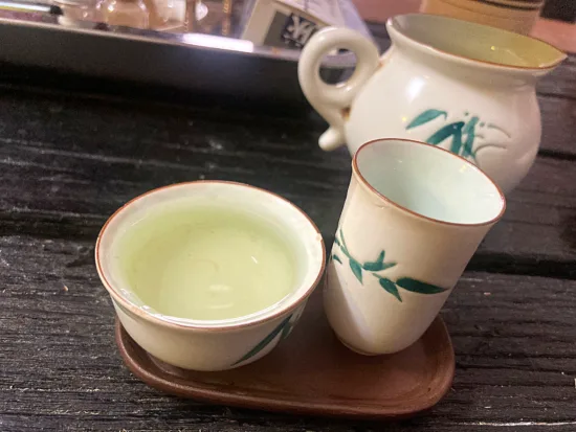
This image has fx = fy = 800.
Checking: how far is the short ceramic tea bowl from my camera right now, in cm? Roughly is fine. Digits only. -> 20
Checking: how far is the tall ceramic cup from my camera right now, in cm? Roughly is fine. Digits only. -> 21
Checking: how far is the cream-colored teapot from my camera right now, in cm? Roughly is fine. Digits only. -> 27
